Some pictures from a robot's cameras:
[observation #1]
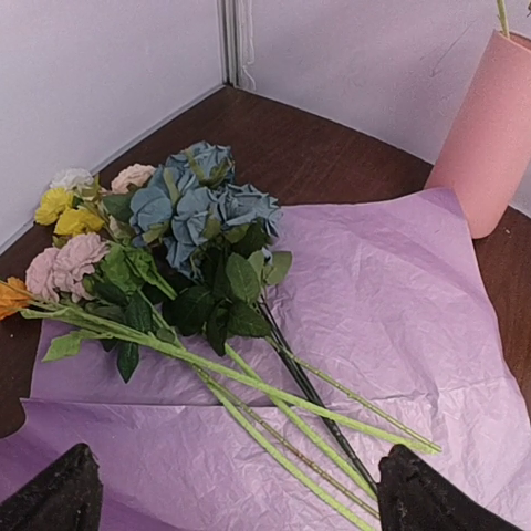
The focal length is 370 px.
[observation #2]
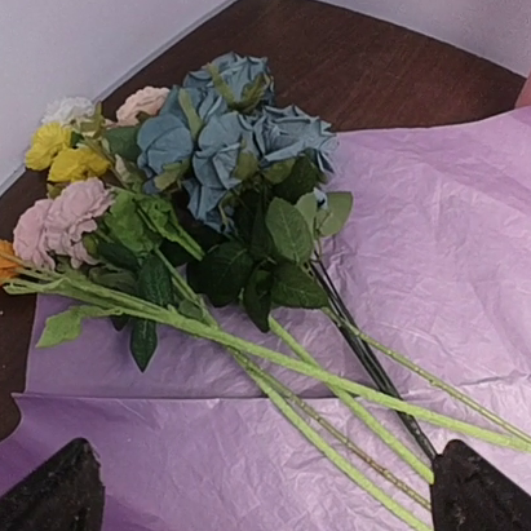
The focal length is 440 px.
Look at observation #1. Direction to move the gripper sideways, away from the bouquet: right.
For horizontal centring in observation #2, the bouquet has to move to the right.
